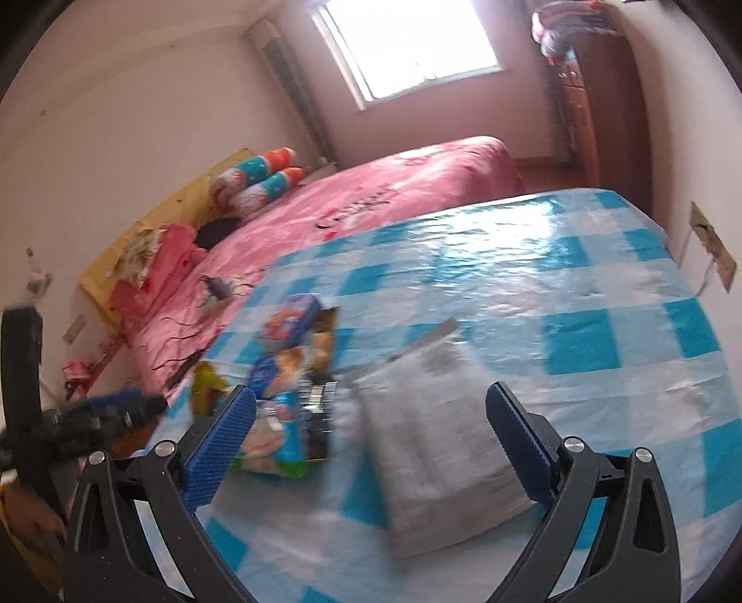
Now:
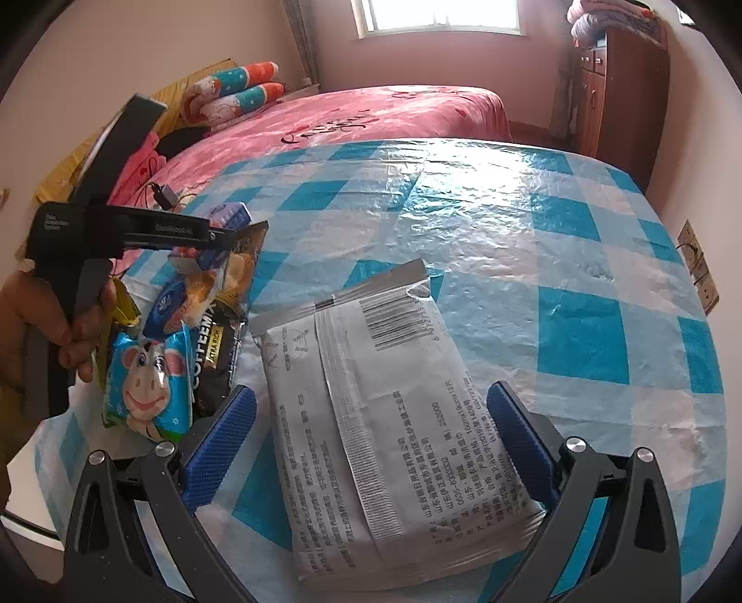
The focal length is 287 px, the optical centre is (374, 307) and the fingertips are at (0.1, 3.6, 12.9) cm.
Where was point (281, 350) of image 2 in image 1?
[369, 391]
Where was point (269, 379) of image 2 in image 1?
[363, 411]
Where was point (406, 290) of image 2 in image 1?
[445, 339]
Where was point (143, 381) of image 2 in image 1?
[258, 430]
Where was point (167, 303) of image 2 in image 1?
[264, 375]
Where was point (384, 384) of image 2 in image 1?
[440, 398]
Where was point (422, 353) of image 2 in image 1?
[463, 375]
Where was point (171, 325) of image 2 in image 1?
[271, 390]
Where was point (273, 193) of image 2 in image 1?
[331, 281]
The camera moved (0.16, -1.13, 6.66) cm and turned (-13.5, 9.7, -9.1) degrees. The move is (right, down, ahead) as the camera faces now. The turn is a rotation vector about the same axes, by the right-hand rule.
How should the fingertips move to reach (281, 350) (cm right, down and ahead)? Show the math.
In image 1: (369, 391)
Lens distortion: too large to triangulate
Estimated depth ≈ 12.2 cm
Right of the camera ≈ -4.1 cm
Down from the camera ≈ 1.9 cm
Offset = (right, down, depth) - fingertips = (-4.1, 1.9, 12.2) - (0.1, 3.6, 12.9) = (-4.2, -1.7, -0.7) cm
Would the fingertips close on that exact spot? no
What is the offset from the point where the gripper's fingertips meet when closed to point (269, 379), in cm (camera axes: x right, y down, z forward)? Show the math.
In image 1: (363, 411)
Lens distortion: small
Without the rotation = (363, 411) rotated by (13.5, -9.7, 9.1) degrees = (305, 334)
Disparity in y = 334 - 379 = -45 px
Pixels from centre = 334 - 307 = 27 px
Depth = (focal length × move down - pixels from centre × move ahead) / disparity = (287 × (-1.13) - 27 × 6.66) / (-45) = (-324.31 - 179.82) / (-45) = -504.13 / (-45) = 11.2 cm
Right of the camera ≈ -4.4 cm
Down from the camera ≈ 3.0 cm
Offset = (right, down, depth) - fingertips = (-4.4, 3.0, 11.2) - (0.1, 3.6, 12.9) = (-4.5, -0.6, -1.7) cm
Would the fingertips close on that exact spot? maybe
